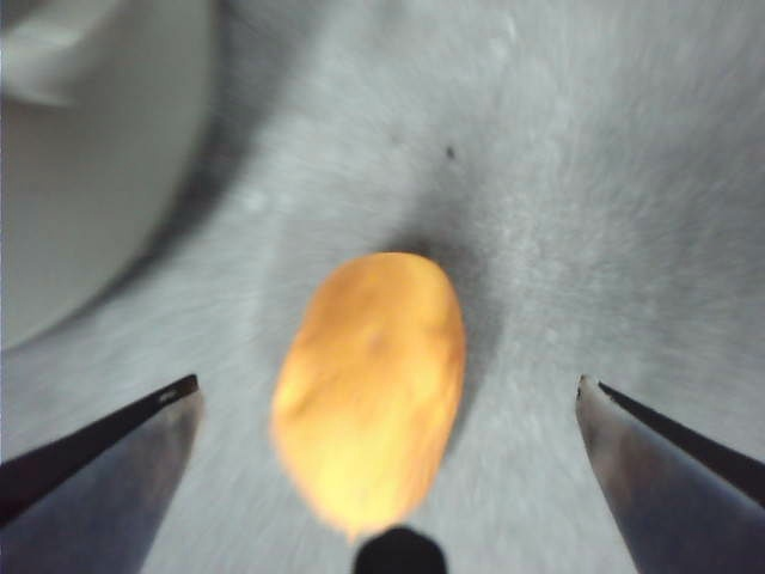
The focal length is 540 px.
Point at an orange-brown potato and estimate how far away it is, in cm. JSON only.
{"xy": [367, 394], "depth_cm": 15.8}
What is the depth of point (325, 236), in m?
0.232
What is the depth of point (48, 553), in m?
0.079
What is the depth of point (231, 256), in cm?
23.8
